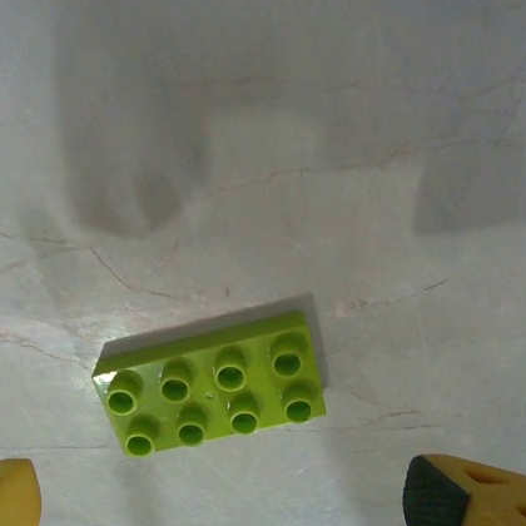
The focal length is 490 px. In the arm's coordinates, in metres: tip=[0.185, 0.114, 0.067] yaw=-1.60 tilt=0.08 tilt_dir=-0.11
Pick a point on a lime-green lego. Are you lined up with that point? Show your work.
Lime-green lego: pixel (243, 378)
Going straight down, the gripper lands at: (219, 359)
Error right in the image ≈ 0.007 m
Error up in the image ≈ -0.005 m
Image right, in the arm's axes = (cos(yaw), sin(yaw)) = (cos(-1.60), sin(-1.60)) = (-0.029, -1.000)
Image up, in the arm's axes = (-sin(yaw), cos(yaw)) = (1.000, -0.029)
Move = error right * image right + error up * image up = 0.007 * (-0.029, -1.000) + (-0.005) * (1.000, -0.029) = (-0.005, -0.007) m
Goal = tip + move = (0.185, 0.114) + (-0.005, -0.007) = (0.180, 0.107) m
Distance to move = sqrt((-0.005)^2 + (-0.007)^2) = 0.009 m
Lined up (within 0.02 m)? 0.009 < 0.02, so yes
